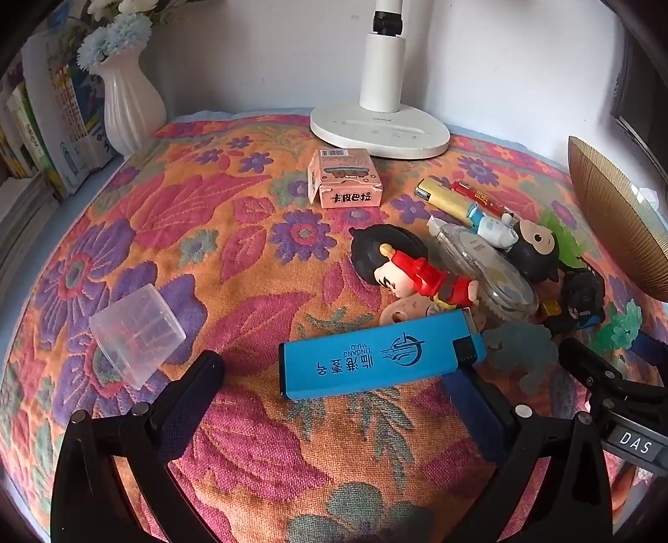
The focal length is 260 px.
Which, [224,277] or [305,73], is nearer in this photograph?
[224,277]

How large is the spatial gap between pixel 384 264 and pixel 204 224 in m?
0.12

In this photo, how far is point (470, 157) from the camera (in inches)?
9.41

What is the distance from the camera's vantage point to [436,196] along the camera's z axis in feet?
0.56

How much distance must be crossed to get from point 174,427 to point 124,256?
5.33 inches

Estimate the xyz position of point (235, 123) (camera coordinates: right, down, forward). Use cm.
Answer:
(-11.8, -18.0, 26.2)

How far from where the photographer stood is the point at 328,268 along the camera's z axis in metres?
0.14

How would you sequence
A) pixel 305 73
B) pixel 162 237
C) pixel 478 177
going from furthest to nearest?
pixel 305 73 → pixel 478 177 → pixel 162 237

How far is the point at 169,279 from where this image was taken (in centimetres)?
12.9

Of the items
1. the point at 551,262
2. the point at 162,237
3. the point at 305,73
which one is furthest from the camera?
the point at 305,73

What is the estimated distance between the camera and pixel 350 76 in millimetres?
296

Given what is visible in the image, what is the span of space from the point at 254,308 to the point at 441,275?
0.289 ft

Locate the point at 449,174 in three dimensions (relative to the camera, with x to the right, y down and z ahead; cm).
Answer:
(10.6, -8.9, 20.8)

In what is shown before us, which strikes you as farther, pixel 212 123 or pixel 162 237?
pixel 212 123

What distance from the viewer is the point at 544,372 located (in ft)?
0.28

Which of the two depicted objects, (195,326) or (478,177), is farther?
(478,177)

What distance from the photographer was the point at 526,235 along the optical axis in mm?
122

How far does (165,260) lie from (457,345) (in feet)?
0.54

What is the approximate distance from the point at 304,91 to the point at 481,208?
0.31 meters

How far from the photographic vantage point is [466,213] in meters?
0.16

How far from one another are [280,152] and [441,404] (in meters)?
0.23

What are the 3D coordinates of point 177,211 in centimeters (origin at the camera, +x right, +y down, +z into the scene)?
(-11.7, -4.6, 16.4)

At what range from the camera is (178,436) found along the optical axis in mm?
59
